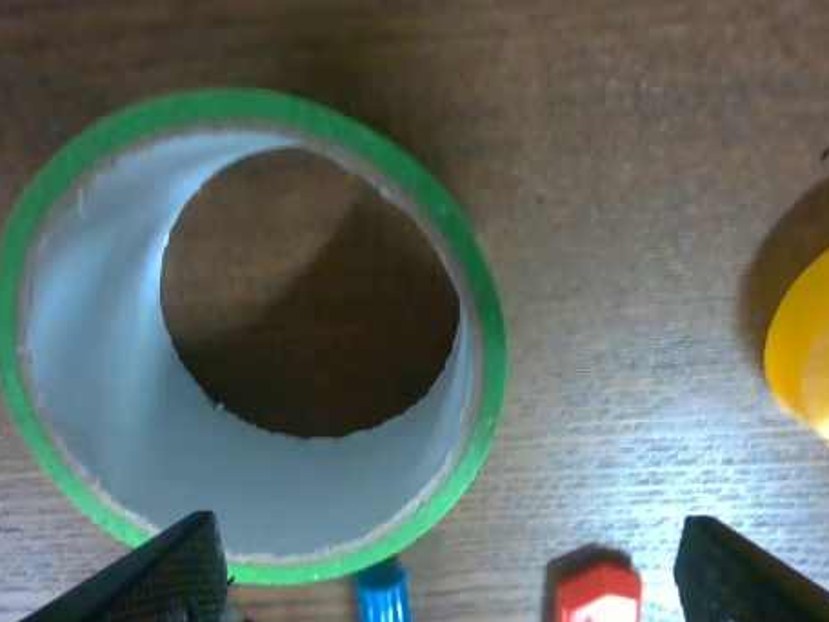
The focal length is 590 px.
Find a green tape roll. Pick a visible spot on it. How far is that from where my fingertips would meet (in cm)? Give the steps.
Where the fingertips would meet: at (453, 542), depth ≈ 9.5 cm
Green tape roll: at (109, 411), depth ≈ 11.8 cm
Forward = object depth - fingertip depth = 11.8 - 9.5 = 2.3 cm
Right of the fingertips ≈ -6.9 cm
Down from the fingertips ≈ -1.7 cm
Straight-line distance = sqrt(forward^2 + right^2 + down^2) = sqrt(2.3^2 + (-6.9)^2 + (-1.7)^2) = 7.5 cm
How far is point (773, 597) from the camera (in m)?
0.068
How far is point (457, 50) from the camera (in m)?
0.136
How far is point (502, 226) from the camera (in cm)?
14.6
